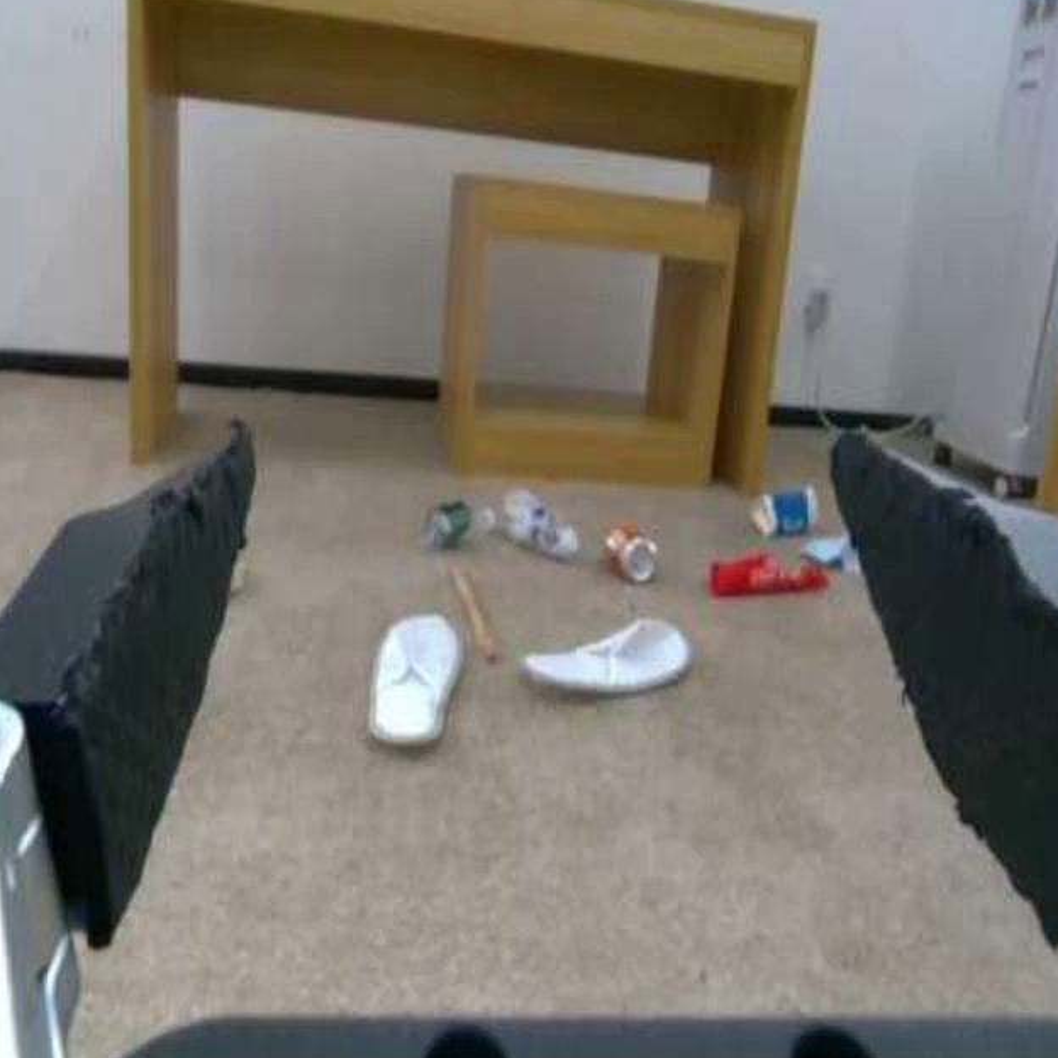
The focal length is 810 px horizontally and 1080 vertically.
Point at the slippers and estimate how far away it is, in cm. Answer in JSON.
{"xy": [416, 680], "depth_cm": 96.2}
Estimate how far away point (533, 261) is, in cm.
226.9
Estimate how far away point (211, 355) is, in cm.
217.5
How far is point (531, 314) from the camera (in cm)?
229.3
